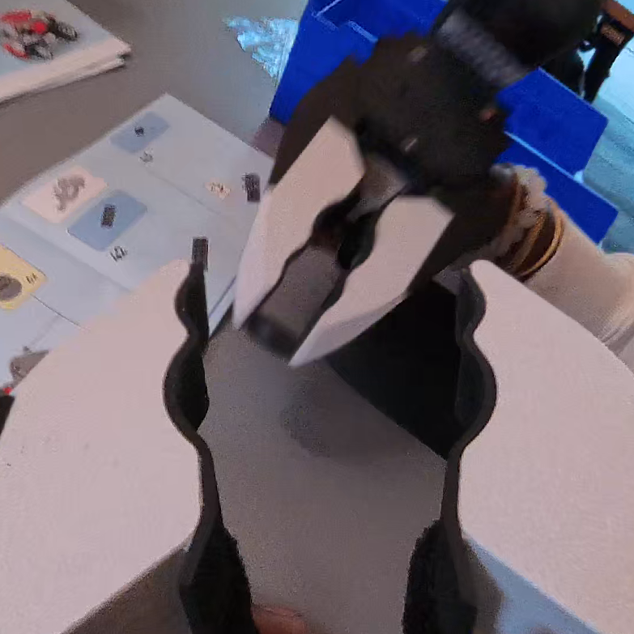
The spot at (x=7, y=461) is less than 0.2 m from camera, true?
Yes

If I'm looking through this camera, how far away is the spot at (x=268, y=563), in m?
0.284

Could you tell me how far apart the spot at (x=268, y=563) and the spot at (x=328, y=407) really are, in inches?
3.9

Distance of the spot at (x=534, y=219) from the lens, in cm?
34.7

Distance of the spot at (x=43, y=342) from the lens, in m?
0.304

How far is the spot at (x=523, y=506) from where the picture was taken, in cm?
7.4

